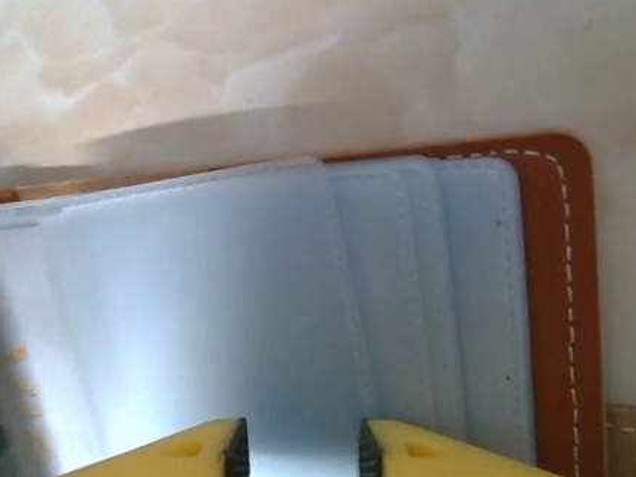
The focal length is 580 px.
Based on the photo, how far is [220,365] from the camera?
0.098m

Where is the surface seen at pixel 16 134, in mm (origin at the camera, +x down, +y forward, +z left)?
(-21, 114, 61)

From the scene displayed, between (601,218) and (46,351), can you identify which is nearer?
(601,218)

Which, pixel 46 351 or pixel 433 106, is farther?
pixel 46 351

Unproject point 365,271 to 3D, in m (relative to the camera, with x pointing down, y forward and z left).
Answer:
(0.005, 0.087, -0.007)

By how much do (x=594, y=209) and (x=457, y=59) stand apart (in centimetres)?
2.8

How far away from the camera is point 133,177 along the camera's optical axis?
0.107 meters

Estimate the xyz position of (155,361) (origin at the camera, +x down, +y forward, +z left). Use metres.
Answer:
(0.022, 0.102, 0.029)

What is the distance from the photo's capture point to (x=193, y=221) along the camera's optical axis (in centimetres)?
9.5

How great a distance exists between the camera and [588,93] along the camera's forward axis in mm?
78

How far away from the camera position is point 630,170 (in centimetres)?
7.8

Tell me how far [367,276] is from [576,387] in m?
0.034

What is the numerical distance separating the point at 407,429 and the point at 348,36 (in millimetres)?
59

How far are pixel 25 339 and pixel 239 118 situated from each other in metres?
0.061

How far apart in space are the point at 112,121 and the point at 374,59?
0.050 meters

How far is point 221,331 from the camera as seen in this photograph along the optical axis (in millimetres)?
96

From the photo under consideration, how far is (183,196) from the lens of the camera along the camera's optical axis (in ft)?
0.312

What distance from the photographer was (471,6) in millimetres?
80

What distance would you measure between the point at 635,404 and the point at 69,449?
0.102 m

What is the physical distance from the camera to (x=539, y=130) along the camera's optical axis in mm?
81
